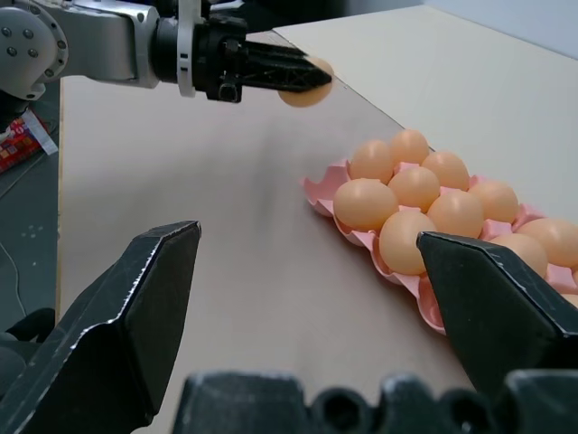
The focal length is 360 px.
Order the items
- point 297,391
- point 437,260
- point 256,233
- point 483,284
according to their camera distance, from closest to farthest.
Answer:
point 297,391, point 483,284, point 437,260, point 256,233

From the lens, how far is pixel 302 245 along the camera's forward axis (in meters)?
0.30

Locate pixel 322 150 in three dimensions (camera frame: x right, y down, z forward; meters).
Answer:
(0.044, -0.073, 0.401)

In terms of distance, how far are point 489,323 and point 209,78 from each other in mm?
262

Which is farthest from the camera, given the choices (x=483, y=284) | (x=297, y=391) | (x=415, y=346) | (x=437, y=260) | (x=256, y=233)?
(x=256, y=233)

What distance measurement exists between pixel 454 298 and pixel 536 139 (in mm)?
428

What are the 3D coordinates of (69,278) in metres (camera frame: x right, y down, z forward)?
(-0.167, 0.050, 0.274)

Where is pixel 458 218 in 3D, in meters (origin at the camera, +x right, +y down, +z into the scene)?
(0.124, 0.002, 0.252)

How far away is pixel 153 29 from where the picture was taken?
0.872 ft

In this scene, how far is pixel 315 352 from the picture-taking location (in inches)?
8.99

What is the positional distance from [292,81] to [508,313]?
25.7 centimetres

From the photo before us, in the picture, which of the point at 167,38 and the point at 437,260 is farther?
the point at 167,38

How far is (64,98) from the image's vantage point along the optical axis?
512 mm

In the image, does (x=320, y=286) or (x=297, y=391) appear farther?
(x=320, y=286)

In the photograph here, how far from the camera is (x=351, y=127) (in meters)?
0.44

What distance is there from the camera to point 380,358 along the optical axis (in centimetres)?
22.5

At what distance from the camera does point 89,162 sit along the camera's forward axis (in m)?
0.39

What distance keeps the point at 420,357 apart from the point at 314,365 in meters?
0.07

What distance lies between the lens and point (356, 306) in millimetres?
254

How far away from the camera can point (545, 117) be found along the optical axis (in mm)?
449

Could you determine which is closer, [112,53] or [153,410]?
[153,410]

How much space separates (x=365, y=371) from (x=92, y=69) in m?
0.29

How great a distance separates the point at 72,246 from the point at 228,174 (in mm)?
157
